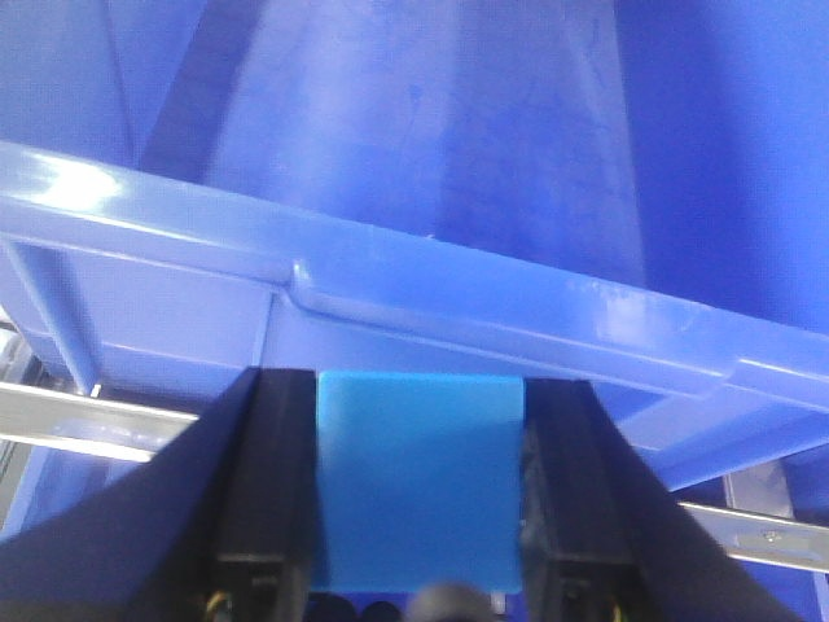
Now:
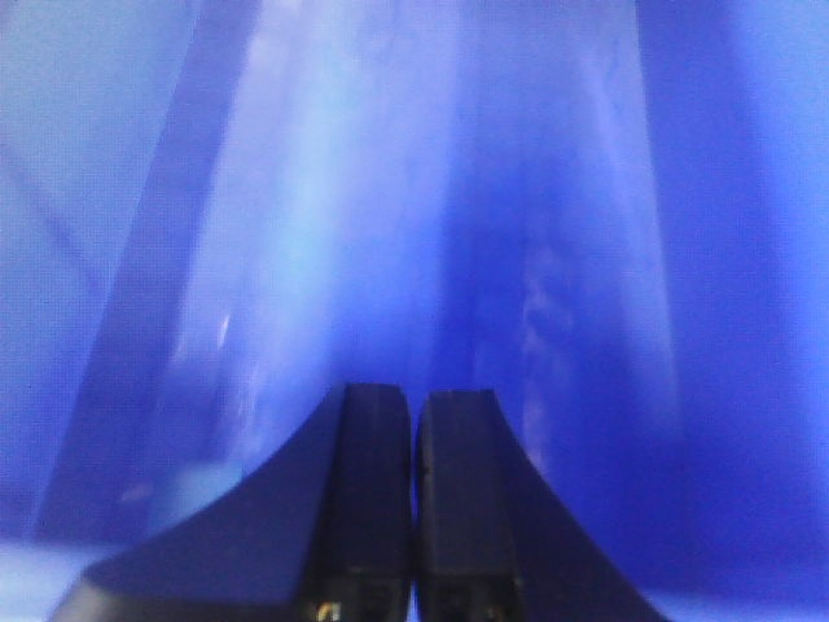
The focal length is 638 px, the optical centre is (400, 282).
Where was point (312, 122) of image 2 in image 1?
[328, 47]
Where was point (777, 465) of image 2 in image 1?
hidden
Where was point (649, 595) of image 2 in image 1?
hidden
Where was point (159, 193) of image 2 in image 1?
[188, 85]
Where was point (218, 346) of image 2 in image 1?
hidden
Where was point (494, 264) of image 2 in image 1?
[487, 180]
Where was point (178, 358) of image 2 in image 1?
hidden
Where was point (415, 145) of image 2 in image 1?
[419, 77]
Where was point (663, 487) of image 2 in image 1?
hidden
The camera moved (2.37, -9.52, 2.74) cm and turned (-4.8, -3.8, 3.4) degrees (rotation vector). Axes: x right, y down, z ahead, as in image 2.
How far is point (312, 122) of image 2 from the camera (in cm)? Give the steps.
Same point in image 1: (328, 47)
Lens distortion: small
Without the rotation = (328, 47) rotated by (4.8, 3.8, -3.4) degrees = (353, -10)
Shift in y = -10 - 122 = -132 px
Pixels from centre = -10 - 282 = -292 px
Depth = (focal length * move down - pixels from centre * move ahead) / shift = (638 * (-9.52) - (-292) * 2.74) / (-132) = (-6073.76 - (-800.08)) / (-132) = -5273.68 / (-132) = 40.0 cm
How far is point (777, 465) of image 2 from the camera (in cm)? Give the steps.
Same point in image 1: hidden, so can't triangulate
Estimated depth ≈ 28.9 cm
